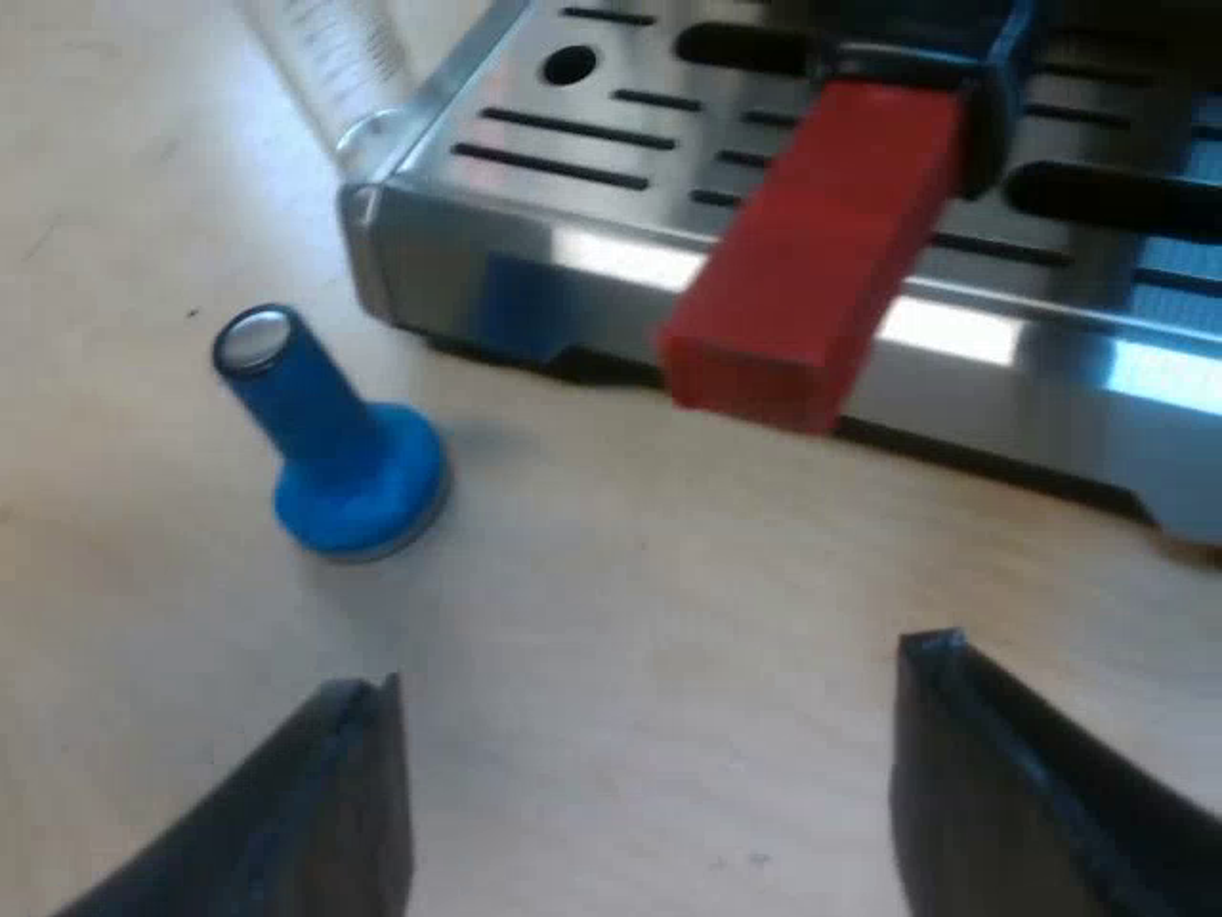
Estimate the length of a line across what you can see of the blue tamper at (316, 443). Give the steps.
Real size: about 7.4 cm
Edge pixels: (212, 358), (422, 530)
Size in the image = sqrt((422 - 212)^2 + (530 - 358)^2) = 271 px
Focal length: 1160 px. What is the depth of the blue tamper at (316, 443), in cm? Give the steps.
Distance from the camera = focal length * real size / size in the image = 1160 * 7.4 / 271 = 31.7 cm
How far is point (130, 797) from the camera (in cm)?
30.9
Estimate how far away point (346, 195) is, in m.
0.345
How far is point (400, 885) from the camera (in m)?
0.113
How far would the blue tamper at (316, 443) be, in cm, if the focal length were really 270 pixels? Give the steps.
Distance from the camera = focal length * real size / size in the image = 270 * 7.4 / 271 = 7.4 cm
